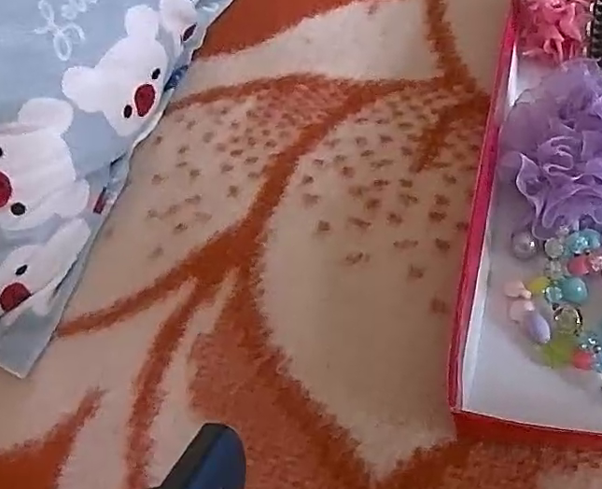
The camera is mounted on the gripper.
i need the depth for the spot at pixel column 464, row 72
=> 29.4 centimeters
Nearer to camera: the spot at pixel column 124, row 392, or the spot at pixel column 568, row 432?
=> The spot at pixel column 568, row 432
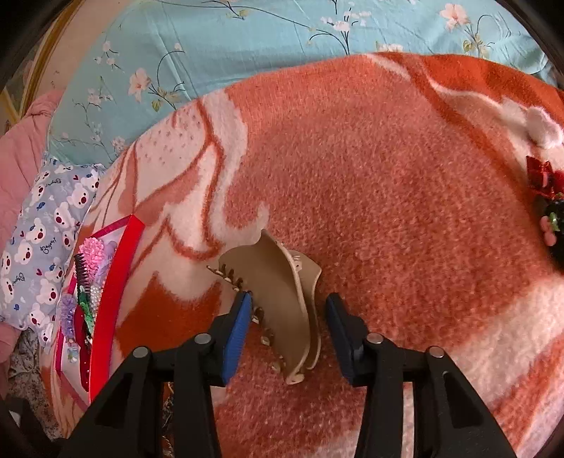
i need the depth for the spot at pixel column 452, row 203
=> 11.1 centimeters
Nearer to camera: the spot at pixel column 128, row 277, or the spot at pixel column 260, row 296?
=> The spot at pixel column 260, row 296
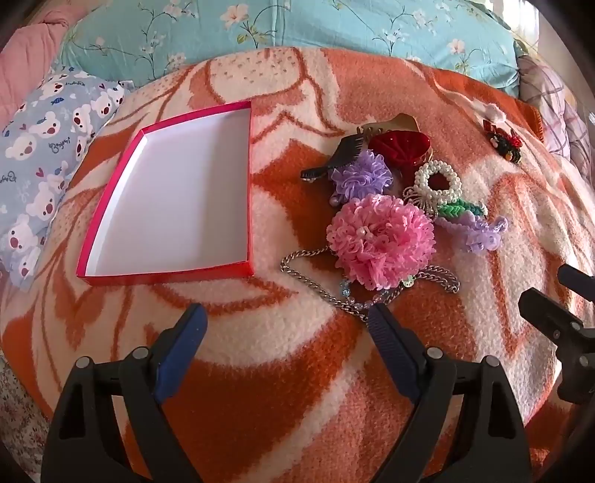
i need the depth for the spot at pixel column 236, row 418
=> 12.9 centimeters
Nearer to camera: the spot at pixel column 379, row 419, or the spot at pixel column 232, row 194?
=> The spot at pixel column 379, row 419
